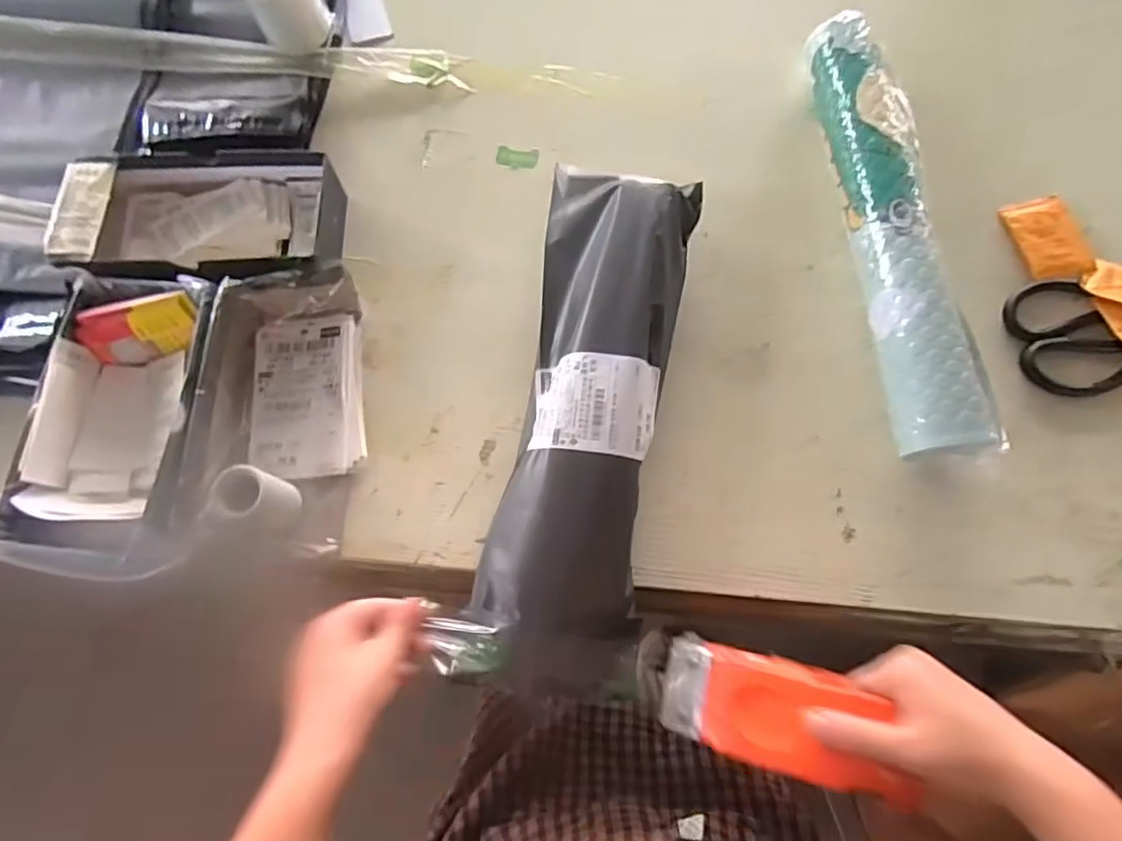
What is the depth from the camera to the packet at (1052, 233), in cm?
54.8
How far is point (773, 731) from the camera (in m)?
0.385
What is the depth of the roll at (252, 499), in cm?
46.8
